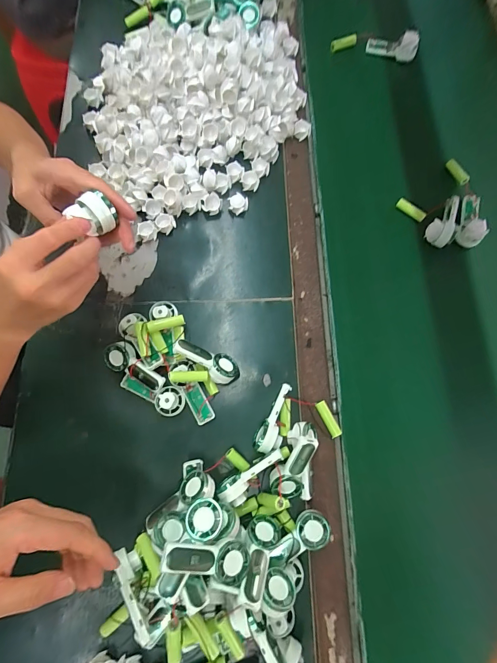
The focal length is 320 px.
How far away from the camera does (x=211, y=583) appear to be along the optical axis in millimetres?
341

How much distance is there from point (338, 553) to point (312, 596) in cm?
5.9

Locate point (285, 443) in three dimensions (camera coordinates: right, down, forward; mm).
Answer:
(50, 151, 433)

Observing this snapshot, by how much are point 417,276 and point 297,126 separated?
0.342m

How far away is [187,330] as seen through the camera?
492mm

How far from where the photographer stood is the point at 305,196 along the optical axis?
1.801ft

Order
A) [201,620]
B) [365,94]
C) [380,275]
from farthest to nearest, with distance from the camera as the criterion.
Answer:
1. [365,94]
2. [380,275]
3. [201,620]

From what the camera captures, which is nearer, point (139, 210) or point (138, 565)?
point (138, 565)

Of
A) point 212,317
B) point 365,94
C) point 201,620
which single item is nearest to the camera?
point 201,620

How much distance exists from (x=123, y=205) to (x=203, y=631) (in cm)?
44.5

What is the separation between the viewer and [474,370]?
0.575 metres

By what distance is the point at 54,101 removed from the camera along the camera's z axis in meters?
1.107

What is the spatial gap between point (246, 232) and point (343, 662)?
0.589m

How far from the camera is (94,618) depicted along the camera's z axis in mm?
396

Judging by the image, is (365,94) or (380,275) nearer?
(380,275)

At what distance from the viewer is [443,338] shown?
1.928ft

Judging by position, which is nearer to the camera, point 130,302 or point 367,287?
point 130,302

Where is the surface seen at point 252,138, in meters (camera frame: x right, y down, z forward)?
(0.006, -0.325, 0.544)

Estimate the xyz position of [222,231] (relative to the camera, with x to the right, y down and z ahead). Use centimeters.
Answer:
(-4.2, -16.4, 52.9)

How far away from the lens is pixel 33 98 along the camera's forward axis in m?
1.119

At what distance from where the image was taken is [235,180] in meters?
0.540

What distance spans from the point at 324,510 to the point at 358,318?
0.336 metres

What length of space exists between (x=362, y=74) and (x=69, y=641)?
3.549 ft
